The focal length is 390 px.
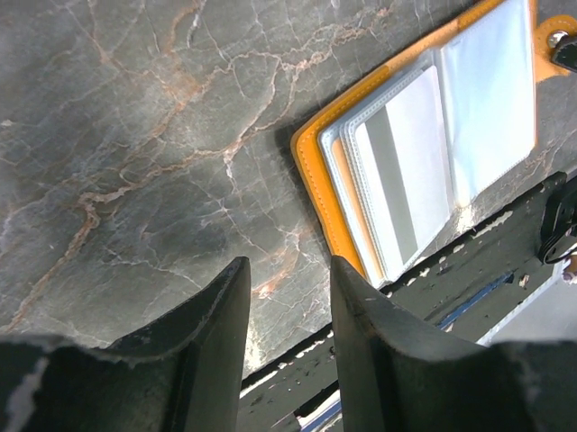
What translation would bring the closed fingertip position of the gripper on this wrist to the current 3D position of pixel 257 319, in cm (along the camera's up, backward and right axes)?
(-2.8, -2.8, -1.4)

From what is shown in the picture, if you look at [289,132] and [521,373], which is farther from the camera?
[289,132]

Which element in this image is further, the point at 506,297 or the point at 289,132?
the point at 506,297

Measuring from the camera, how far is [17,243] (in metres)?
0.113

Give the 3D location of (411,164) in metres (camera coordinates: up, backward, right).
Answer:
(0.024, -0.177, 0.056)

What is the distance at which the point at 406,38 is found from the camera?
0.167 metres

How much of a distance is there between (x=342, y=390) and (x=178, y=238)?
0.247ft

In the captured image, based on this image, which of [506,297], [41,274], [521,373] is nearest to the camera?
[521,373]

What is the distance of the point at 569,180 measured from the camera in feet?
1.049

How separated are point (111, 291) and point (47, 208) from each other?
3.6 centimetres

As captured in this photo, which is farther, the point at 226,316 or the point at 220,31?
the point at 220,31

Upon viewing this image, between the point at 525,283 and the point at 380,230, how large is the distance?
0.219 m

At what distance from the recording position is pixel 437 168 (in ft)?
0.634

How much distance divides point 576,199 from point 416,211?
220 mm

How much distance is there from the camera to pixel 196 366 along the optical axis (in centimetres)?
6.6

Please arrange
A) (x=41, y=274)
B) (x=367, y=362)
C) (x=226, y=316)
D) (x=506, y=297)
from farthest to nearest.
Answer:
(x=506, y=297) > (x=41, y=274) > (x=226, y=316) > (x=367, y=362)

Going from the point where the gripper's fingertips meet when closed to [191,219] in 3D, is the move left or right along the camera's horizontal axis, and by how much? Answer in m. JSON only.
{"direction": "left", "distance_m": 0.035}

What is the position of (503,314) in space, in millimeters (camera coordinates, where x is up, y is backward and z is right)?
(-86, -333, 186)

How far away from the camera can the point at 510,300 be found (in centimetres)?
33.1

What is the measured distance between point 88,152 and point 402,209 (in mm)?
132

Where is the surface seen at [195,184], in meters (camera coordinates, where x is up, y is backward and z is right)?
(0.011, -0.137, -0.033)

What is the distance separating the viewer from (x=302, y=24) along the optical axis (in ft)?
0.453

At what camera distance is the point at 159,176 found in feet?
0.424

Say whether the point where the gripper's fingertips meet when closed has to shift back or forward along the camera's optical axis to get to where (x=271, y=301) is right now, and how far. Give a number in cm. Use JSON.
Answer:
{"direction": "forward", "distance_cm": 2.9}

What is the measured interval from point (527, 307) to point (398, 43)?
316 mm

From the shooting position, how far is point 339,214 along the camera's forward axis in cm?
16.6

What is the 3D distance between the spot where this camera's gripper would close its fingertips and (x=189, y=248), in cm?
3.8
